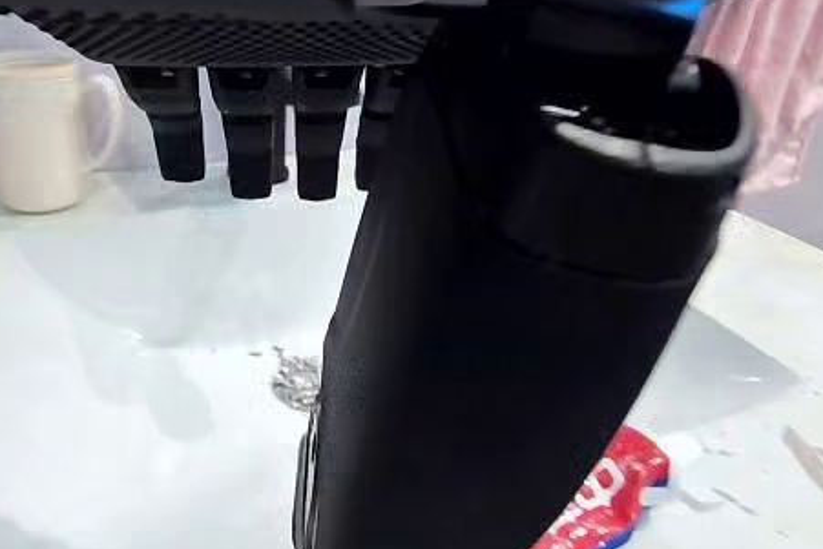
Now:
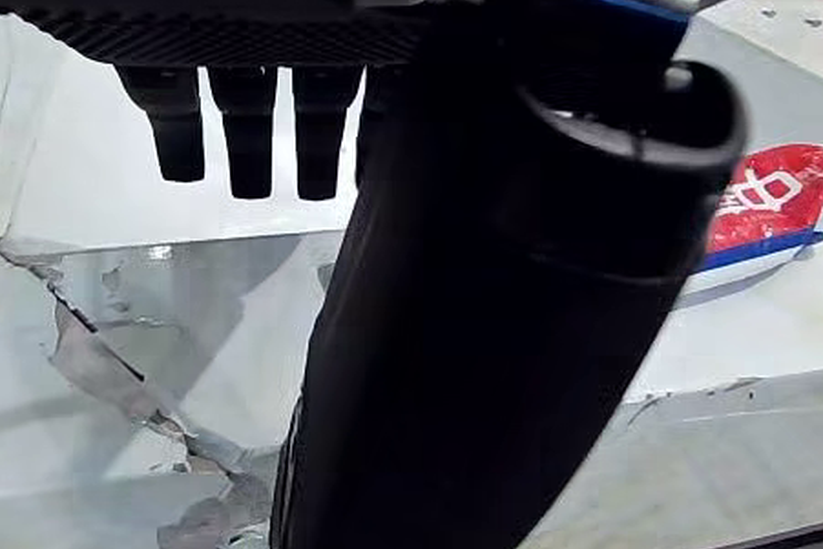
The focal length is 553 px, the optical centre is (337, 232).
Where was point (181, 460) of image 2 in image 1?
out of view
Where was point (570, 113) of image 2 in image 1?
on the gripper
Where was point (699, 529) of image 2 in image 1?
out of view
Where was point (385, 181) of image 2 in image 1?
on the gripper
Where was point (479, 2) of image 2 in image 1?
on the gripper
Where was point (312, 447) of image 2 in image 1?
on the gripper
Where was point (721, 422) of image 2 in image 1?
out of view
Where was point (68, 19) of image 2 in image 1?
on the gripper
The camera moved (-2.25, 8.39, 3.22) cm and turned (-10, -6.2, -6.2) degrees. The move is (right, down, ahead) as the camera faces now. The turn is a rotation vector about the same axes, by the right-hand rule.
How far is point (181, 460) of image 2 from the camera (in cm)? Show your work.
In image 1: out of view, so can't triangulate
Estimated depth ≈ 14.0 cm
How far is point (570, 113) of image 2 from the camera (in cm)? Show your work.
In image 1: it moves with the camera, so can't triangulate
Estimated depth ≈ 4.5 cm
